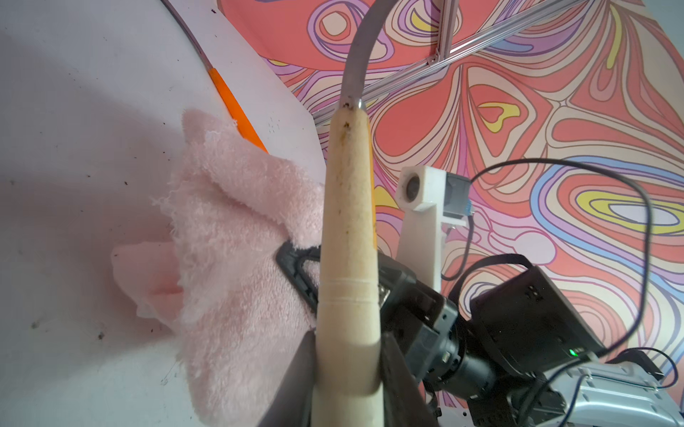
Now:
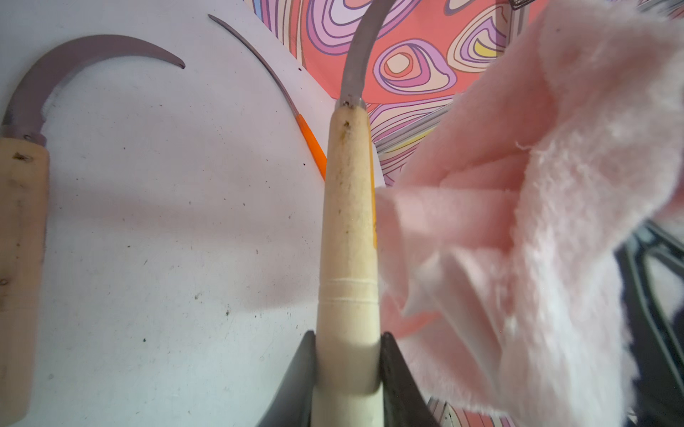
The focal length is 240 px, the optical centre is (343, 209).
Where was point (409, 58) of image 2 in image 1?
[346, 19]
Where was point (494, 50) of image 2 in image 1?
[429, 24]
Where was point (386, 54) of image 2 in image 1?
[322, 10]
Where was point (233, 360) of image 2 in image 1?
[116, 396]
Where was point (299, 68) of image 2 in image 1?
[213, 10]
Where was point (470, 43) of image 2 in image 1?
[407, 13]
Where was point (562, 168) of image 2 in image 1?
moved
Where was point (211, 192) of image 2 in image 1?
[62, 165]
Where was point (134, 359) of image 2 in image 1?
out of view
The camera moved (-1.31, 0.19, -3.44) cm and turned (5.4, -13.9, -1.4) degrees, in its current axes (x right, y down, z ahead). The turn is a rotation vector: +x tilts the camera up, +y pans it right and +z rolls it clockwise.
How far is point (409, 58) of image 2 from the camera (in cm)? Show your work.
Same point in image 1: (346, 19)
Lens distortion: small, but non-square pixels can throw off triangulation
Depth ≈ 61.6 cm
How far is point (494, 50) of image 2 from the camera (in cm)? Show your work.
Same point in image 1: (429, 24)
Lens distortion: small, but non-square pixels can throw off triangulation
Depth ≈ 64.8 cm
